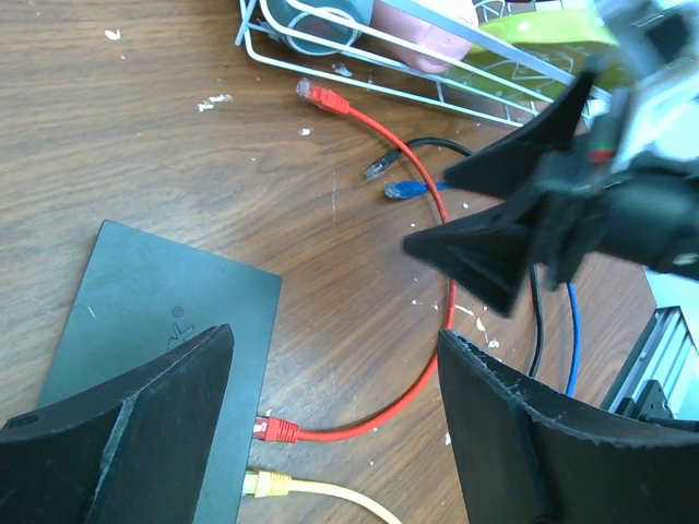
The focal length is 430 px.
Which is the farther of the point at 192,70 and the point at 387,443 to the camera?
the point at 387,443

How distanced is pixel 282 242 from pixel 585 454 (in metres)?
0.253

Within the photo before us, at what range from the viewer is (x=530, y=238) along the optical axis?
0.215 m

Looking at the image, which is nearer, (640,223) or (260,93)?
(640,223)

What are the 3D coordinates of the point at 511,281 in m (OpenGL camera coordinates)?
(0.088, -0.009, -0.241)

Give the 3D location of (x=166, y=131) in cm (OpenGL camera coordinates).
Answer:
(-11.6, 8.2, -25.9)

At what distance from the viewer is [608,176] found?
7.27 inches

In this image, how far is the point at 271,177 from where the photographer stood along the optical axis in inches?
11.65

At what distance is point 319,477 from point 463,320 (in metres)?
0.188

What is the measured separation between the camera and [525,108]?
482 millimetres

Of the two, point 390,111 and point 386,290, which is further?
point 390,111

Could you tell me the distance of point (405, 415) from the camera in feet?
1.062

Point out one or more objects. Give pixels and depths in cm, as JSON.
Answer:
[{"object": "seated red plug", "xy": [275, 429], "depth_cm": 24.4}]

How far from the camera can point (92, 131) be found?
23.4cm

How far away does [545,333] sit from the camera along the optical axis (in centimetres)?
46.2

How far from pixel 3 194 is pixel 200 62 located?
0.471 ft

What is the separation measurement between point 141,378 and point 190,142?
8.16 inches

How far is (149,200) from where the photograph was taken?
0.800 ft
